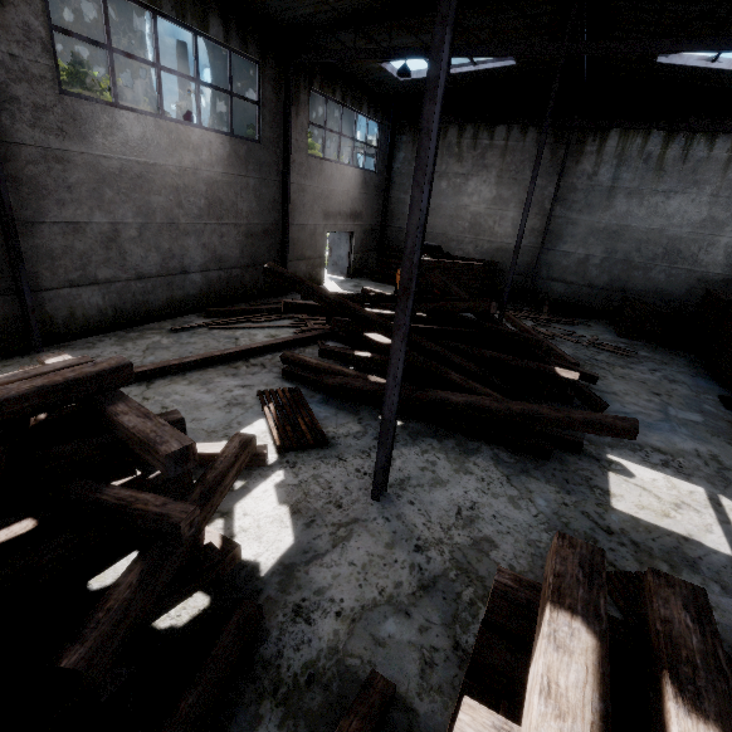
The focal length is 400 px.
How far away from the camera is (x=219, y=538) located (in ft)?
13.8

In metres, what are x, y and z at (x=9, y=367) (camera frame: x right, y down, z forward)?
(-6.65, 0.04, 7.71)

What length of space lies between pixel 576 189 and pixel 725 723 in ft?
62.7

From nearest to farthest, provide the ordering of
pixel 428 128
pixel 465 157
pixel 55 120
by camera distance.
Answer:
pixel 428 128, pixel 55 120, pixel 465 157

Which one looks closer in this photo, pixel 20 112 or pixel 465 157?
pixel 20 112

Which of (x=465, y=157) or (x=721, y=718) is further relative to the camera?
(x=465, y=157)

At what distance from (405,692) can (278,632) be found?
3.91ft

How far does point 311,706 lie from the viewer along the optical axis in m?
3.08

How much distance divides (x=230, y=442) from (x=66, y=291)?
6840 millimetres

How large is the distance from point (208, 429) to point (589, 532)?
18.6 feet

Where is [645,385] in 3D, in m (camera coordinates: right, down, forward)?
(7.28, 0.51, 10.26)

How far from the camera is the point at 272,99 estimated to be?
12451 mm

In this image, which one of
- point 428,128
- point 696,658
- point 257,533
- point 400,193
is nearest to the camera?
point 696,658

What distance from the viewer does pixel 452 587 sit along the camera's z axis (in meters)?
4.16

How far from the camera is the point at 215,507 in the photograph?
393 centimetres

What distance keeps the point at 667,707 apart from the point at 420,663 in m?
2.45

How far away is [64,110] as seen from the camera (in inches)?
314

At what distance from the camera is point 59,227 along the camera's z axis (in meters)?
8.40

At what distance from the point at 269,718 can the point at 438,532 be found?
2.53 metres

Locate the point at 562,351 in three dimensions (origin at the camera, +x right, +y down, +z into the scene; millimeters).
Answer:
(5698, -413, 11488)

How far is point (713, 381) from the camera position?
11085 mm

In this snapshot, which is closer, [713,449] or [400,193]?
[713,449]

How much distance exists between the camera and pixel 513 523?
5120 mm
